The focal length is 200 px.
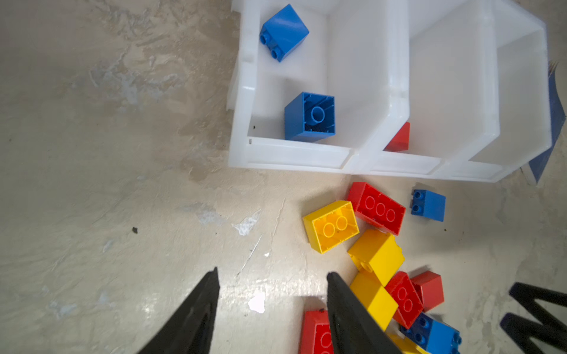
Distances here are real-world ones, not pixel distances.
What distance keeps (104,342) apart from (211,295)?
13.8 centimetres

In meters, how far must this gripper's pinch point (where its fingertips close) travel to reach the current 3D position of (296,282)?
0.122

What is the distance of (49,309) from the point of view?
0.139 m

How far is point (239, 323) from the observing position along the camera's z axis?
0.181m

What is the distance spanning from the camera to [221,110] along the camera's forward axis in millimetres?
186

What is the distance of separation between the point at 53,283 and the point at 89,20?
188mm

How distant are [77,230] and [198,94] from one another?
0.443ft

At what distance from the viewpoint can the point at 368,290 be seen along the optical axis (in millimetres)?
205

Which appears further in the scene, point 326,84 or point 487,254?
point 487,254

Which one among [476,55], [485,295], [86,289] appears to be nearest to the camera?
[86,289]

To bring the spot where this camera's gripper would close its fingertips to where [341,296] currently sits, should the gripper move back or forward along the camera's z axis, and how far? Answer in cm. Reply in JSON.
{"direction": "back", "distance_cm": 1.8}

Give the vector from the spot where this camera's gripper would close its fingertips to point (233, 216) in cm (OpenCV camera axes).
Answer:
(-3.7, -1.2, 9.0)

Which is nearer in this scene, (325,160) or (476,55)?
(325,160)

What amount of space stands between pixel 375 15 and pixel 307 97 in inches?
3.27

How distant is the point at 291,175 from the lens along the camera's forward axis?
0.674ft

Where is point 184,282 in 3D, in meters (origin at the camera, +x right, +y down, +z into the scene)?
(-0.075, 0.088, 0.168)

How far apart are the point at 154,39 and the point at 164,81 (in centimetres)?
3.5

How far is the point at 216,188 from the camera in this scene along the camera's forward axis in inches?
7.11

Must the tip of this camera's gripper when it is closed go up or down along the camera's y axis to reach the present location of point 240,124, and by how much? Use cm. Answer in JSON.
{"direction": "up", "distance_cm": 8.0}

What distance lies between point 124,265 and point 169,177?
0.071 metres

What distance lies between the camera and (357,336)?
6.2 centimetres

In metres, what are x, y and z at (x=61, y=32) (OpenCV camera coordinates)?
(-0.161, -0.099, 0.150)

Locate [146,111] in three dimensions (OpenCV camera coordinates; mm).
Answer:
(-106, -47, 166)

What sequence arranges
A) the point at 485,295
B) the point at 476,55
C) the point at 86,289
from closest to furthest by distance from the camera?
the point at 86,289, the point at 476,55, the point at 485,295

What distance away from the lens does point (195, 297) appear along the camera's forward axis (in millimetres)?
76

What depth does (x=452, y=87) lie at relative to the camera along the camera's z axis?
0.700 ft

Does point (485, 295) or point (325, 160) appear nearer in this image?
point (325, 160)
